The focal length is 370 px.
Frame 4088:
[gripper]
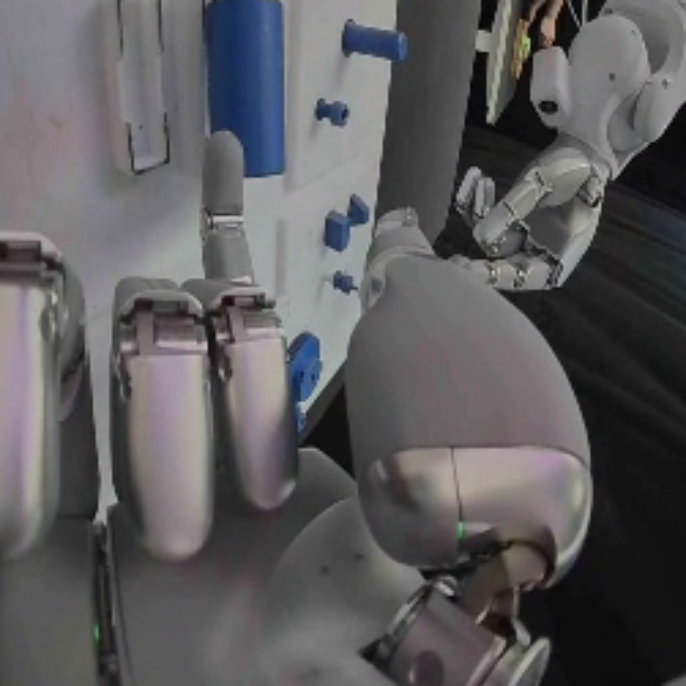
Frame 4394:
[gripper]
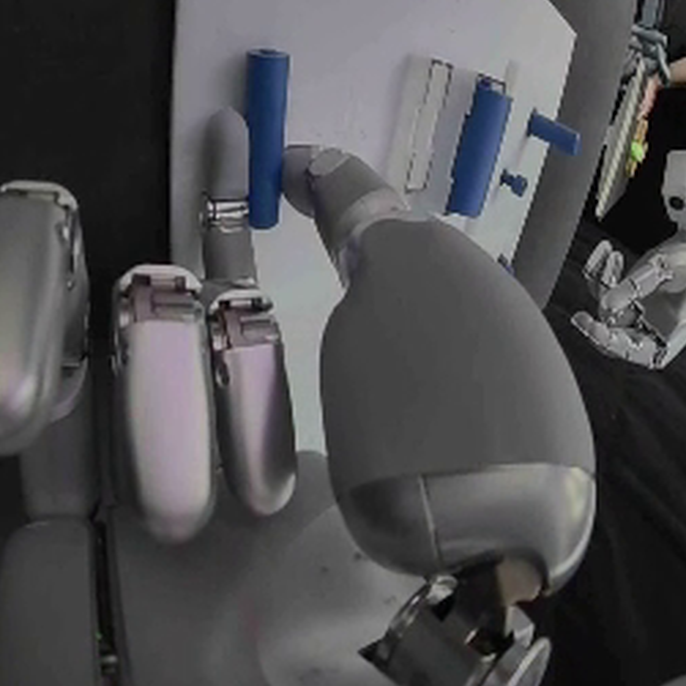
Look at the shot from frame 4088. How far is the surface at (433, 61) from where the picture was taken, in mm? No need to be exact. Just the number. 396
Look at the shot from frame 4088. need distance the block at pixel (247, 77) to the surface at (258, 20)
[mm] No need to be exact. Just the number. 19
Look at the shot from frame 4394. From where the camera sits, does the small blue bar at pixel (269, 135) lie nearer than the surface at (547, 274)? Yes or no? yes
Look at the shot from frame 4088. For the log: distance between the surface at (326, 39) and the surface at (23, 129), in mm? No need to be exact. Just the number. 180
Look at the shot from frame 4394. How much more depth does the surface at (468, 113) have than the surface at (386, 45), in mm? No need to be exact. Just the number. 34
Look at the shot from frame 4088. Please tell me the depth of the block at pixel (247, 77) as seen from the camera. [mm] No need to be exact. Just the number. 121
